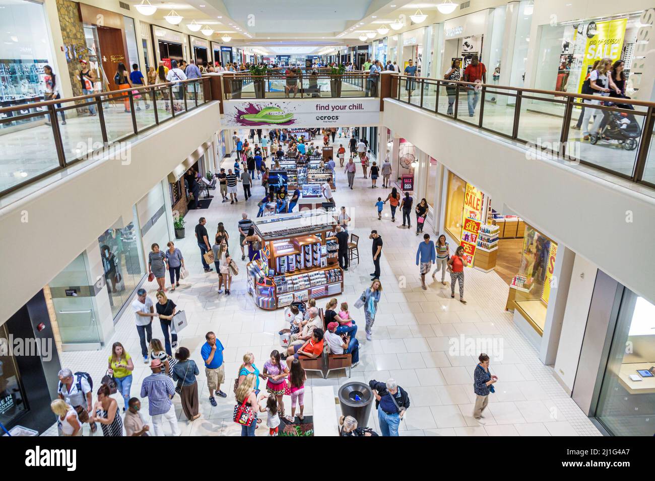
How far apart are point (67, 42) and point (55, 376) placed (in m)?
9.54

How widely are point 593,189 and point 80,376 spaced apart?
7.20 metres

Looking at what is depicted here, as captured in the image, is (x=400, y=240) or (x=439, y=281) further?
(x=400, y=240)

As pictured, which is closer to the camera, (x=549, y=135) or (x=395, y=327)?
(x=549, y=135)

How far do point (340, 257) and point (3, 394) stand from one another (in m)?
8.10

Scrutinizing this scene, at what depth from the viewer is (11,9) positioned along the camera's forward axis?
32.6 ft

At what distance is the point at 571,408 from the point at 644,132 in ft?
15.9

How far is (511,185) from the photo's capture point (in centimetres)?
721

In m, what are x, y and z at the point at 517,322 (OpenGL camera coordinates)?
(4.25, -1.84, -9.75)

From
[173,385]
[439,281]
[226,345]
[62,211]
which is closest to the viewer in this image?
[62,211]

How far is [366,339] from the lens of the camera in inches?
366

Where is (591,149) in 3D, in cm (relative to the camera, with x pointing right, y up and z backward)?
(336, 116, -555)

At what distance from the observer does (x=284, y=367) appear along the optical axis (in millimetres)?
7152

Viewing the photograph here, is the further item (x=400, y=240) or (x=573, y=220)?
(x=400, y=240)

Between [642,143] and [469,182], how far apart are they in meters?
4.40

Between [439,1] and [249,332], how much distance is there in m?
15.2

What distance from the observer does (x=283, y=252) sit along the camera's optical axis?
1081 cm

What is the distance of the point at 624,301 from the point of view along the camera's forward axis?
6.48 m

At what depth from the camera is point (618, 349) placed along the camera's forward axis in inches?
262

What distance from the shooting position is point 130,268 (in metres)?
11.3

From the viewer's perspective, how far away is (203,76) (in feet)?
55.0

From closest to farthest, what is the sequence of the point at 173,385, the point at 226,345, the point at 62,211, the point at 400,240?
the point at 62,211 < the point at 173,385 < the point at 226,345 < the point at 400,240

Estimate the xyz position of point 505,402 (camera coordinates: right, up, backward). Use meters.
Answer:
(3.05, -2.79, -7.49)
